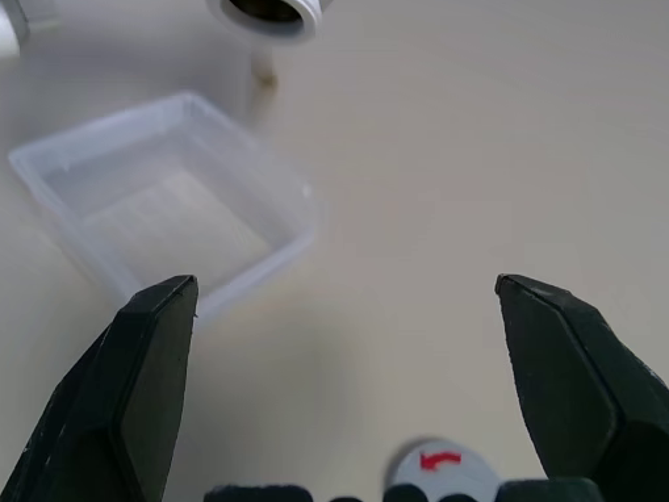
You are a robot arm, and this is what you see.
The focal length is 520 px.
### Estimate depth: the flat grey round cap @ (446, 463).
20.6 centimetres

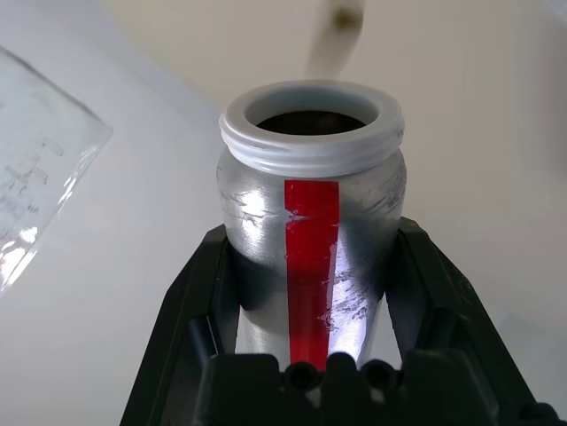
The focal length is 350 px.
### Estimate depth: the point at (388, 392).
5.7 centimetres

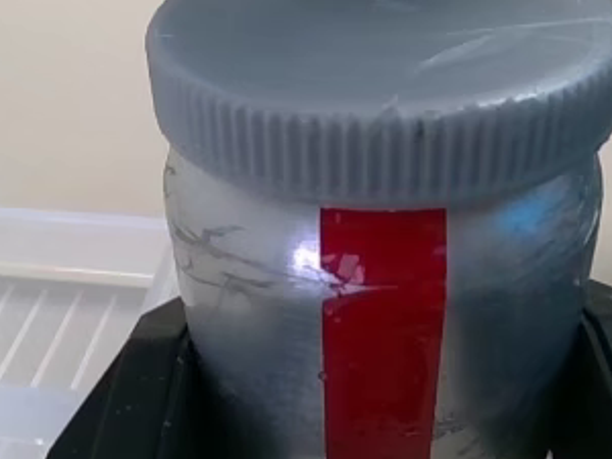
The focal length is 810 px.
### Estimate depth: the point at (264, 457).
9.8 centimetres

